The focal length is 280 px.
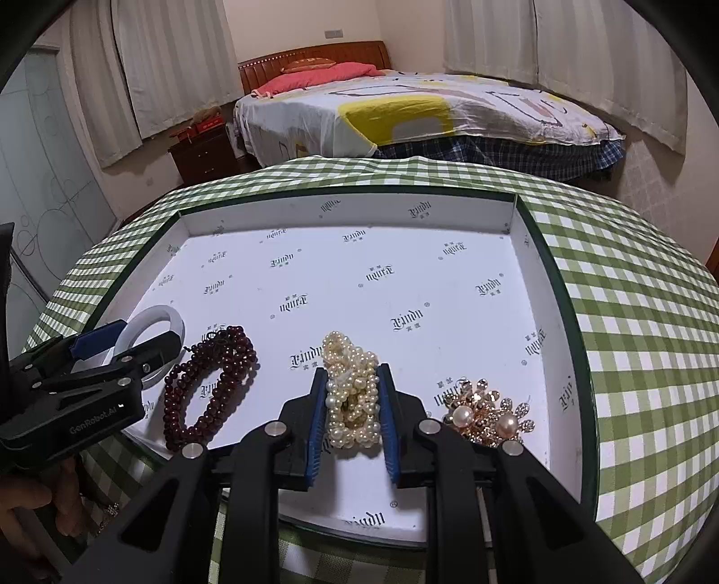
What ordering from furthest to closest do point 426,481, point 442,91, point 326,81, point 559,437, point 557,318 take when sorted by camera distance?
point 326,81
point 442,91
point 557,318
point 559,437
point 426,481

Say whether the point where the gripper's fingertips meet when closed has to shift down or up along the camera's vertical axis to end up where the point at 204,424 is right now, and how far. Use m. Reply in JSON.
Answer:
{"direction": "down", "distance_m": 0.024}

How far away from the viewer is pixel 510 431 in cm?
8.5

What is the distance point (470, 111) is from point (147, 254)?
1.906 ft

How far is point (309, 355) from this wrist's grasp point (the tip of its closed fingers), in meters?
0.03

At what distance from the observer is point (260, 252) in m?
0.22

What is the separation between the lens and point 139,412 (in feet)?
0.30

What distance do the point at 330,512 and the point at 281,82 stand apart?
2.15 metres

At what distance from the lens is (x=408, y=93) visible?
421mm

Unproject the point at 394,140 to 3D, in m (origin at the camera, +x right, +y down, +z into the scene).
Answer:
(0.074, -0.282, 0.397)

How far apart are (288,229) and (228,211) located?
0.07m

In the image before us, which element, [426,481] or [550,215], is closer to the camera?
[426,481]

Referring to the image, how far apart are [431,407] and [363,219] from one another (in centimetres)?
15.5

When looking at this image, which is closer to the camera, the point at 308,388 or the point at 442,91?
the point at 308,388

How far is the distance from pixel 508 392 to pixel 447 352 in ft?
0.13

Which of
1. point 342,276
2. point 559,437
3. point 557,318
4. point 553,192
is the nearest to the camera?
point 559,437

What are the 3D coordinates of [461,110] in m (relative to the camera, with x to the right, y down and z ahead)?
(0.210, -0.374, 0.390)

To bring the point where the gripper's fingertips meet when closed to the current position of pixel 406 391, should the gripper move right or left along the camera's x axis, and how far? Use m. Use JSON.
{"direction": "right", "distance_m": 0.025}

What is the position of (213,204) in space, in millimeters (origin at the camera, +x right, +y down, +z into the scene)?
(-135, -102, 234)

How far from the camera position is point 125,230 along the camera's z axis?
36.6 cm

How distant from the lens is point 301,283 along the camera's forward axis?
18.4cm

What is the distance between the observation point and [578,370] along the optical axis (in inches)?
3.34

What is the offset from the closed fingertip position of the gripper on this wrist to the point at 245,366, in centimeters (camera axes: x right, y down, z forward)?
(-5.6, -0.6, 0.6)

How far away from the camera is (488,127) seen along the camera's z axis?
1.429 feet

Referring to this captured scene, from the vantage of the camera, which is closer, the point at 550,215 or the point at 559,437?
the point at 559,437

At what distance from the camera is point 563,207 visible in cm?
19.9

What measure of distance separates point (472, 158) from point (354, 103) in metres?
0.26
